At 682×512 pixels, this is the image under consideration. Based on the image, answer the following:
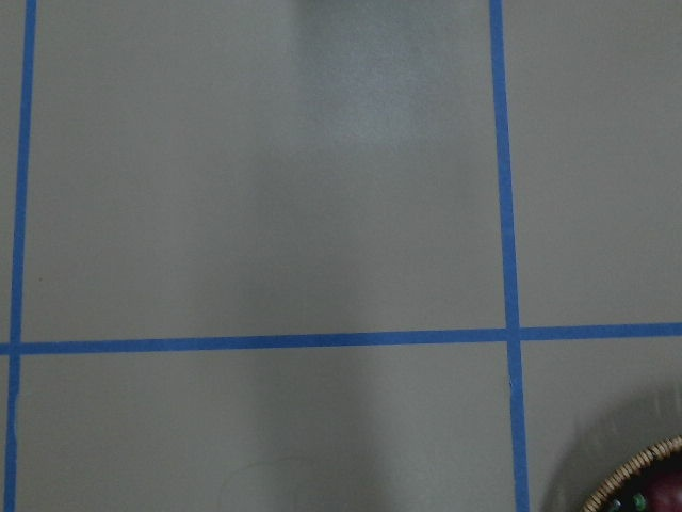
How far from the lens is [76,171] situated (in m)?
0.40

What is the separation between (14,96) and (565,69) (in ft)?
1.46

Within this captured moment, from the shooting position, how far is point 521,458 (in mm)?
361

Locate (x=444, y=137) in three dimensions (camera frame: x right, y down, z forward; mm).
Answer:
(80, -90, 379)

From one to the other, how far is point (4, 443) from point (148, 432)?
12.1 cm

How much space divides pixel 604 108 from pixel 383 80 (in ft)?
0.55

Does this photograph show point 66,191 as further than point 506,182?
Yes

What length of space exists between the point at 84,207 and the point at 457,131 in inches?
11.97

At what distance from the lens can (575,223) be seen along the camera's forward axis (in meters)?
0.37

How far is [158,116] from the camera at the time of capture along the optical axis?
1.308 ft

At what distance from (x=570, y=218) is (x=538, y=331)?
8.8 centimetres

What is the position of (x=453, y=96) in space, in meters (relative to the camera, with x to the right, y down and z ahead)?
(0.087, -0.122, 0.380)

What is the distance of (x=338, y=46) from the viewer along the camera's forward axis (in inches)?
15.35

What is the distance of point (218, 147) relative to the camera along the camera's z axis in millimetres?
393

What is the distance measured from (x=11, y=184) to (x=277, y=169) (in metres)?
0.22

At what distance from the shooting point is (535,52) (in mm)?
376

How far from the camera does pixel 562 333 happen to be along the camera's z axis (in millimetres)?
364

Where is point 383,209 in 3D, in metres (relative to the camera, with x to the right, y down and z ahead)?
(0.032, -0.035, 0.380)

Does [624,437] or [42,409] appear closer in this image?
[624,437]

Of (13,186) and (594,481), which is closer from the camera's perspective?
(594,481)

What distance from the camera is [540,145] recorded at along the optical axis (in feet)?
1.22
